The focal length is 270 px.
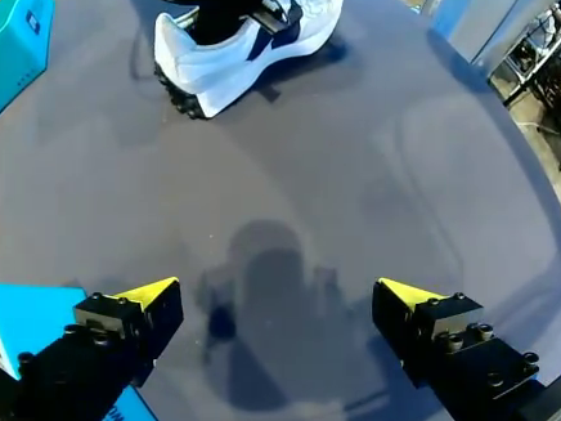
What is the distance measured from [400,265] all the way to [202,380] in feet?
0.759

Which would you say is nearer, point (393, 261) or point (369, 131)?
point (393, 261)

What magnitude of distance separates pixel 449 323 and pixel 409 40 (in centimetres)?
42.3

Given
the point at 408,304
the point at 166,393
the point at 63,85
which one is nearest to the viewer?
the point at 408,304

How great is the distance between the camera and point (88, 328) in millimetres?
61

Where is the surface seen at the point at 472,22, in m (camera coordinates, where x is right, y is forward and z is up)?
(0.519, 0.453, 0.478)

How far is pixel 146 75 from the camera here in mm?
302

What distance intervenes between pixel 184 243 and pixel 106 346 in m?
0.207

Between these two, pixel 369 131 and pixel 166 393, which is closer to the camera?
pixel 166 393

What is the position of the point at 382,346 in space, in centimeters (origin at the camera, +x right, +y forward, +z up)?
(10.3, 23.9, -14.1)

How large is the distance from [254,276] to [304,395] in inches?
5.37

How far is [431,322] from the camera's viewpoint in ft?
0.220

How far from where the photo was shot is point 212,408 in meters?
0.220

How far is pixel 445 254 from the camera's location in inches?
10.22

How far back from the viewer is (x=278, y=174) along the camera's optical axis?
0.903ft

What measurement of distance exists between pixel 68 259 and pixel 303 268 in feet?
0.886

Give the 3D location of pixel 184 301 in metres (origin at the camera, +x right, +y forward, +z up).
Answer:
(-0.092, 0.244, -0.091)

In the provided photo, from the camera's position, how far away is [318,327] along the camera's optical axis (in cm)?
24.3

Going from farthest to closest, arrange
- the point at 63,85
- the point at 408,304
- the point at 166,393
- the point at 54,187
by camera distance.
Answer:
the point at 63,85, the point at 54,187, the point at 166,393, the point at 408,304

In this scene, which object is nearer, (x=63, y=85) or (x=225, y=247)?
(x=225, y=247)

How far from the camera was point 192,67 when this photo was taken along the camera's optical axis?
22.2 cm

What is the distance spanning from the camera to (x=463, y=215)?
0.270m

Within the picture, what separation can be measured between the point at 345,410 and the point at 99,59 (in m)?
0.573
